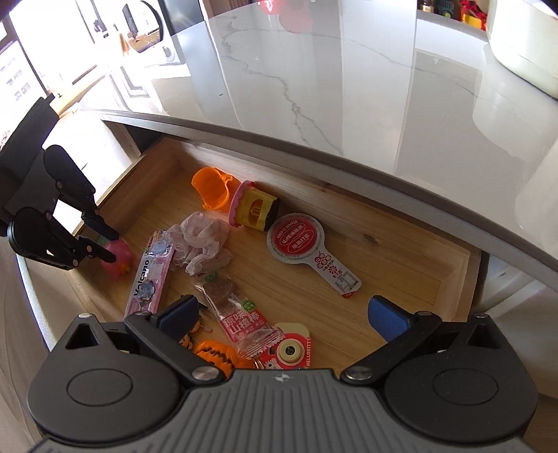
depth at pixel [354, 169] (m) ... 0.109
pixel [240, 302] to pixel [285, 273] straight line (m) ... 0.053
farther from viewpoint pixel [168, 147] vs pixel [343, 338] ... pixel [168, 147]
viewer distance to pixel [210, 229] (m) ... 0.261
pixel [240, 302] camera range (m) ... 0.239
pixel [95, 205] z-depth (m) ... 0.261
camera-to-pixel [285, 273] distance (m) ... 0.258
